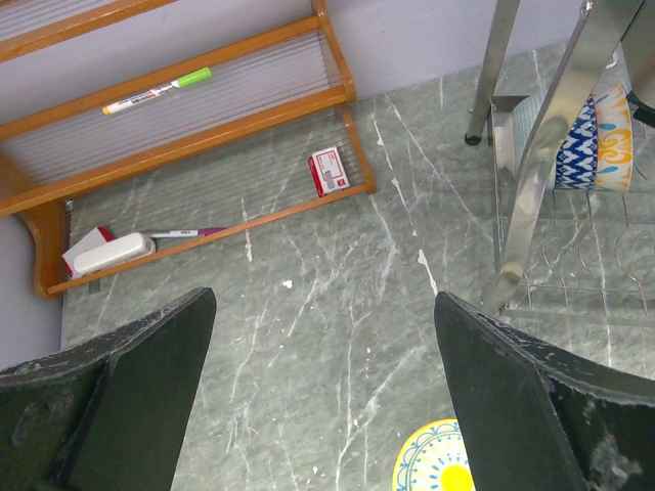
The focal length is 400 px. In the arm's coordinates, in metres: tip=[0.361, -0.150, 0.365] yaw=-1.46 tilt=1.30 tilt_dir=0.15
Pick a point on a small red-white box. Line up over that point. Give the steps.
Small red-white box: at (325, 166)
Going straight down, the gripper lands at: (371, 390)
Offset right in the picture ≈ -0.050 m
Offset up in the picture ≈ 0.297 m
Picture right, in the arm's axes = (cos(yaw), sin(yaw)) = (cos(-1.46), sin(-1.46)) = (0.111, -0.994)
Picture up, in the arm's axes = (-sin(yaw), cos(yaw)) = (0.994, 0.111)
Move = offset right * picture right + offset up * picture up = -0.050 * (0.111, -0.994) + 0.297 * (0.994, 0.111) = (0.290, 0.083) m
New position = tip + move = (0.361, -0.150) + (0.290, 0.083) = (0.651, -0.067) m
Length of the move = sqrt(0.290^2 + 0.083^2) = 0.302 m
Lined up already (within 0.02 m)? 0.302 >= 0.02, so no
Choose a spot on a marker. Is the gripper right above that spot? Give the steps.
Marker: at (203, 74)
Going straight down, the gripper lands at: (371, 390)
Offset right in the picture ≈ -0.183 m
Offset up in the picture ≈ 0.351 m
Picture right, in the arm's axes = (cos(yaw), sin(yaw)) = (cos(-1.46), sin(-1.46)) = (0.111, -0.994)
Picture up, in the arm's axes = (-sin(yaw), cos(yaw)) = (0.994, 0.111)
Move = offset right * picture right + offset up * picture up = -0.183 * (0.111, -0.994) + 0.351 * (0.994, 0.111) = (0.329, 0.221) m
New position = tip + move = (0.361, -0.150) + (0.329, 0.221) = (0.690, 0.071) m
Length of the move = sqrt(0.329^2 + 0.221^2) = 0.396 m
Lined up (within 0.02 m)? 0.396 >= 0.02, so no
